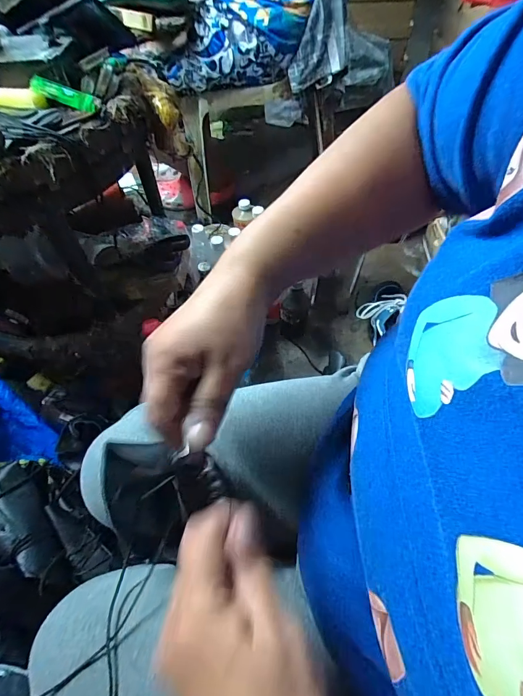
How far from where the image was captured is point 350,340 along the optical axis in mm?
931

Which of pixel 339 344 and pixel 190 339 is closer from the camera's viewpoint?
pixel 190 339

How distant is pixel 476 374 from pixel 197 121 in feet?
3.287

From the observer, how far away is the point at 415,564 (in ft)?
0.554

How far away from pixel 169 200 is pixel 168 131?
71.2cm

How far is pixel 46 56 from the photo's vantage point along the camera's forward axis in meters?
0.439

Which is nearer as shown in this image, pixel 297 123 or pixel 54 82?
pixel 54 82

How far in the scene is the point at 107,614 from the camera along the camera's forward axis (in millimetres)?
270

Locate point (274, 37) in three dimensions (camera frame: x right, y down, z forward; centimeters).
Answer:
(2.7, -64.2, 76.1)

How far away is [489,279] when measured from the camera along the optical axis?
0.150 meters

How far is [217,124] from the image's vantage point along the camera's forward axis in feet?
4.763

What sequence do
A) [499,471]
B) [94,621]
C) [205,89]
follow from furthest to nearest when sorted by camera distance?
[205,89]
[94,621]
[499,471]

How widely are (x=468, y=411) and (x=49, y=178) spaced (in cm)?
44.6

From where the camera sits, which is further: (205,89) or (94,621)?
(205,89)

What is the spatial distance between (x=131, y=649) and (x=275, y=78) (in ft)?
3.345

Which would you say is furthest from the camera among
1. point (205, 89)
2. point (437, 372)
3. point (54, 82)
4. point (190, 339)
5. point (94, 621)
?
point (205, 89)

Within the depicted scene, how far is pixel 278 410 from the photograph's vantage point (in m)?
0.339

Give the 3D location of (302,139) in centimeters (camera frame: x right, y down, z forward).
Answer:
(17.2, -86.8, 153.1)

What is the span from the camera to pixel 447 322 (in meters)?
0.162

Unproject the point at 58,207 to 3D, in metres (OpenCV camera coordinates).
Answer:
(-0.237, -0.165, 0.430)

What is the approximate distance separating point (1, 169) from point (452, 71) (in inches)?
16.04

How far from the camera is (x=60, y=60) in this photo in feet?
1.460

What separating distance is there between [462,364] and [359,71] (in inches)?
63.15
